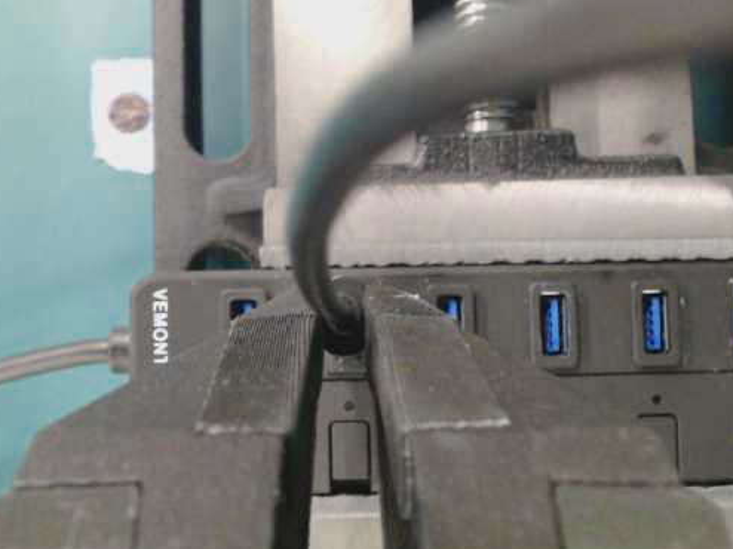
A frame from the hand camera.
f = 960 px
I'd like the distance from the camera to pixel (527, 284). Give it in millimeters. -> 196 mm.
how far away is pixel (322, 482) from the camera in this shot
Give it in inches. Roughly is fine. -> 8 in.
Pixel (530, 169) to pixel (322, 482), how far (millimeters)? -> 78 mm.
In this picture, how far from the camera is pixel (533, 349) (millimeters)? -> 193 mm.
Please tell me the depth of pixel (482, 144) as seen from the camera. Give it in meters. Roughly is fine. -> 0.20 m.
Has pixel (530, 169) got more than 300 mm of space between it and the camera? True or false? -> False.
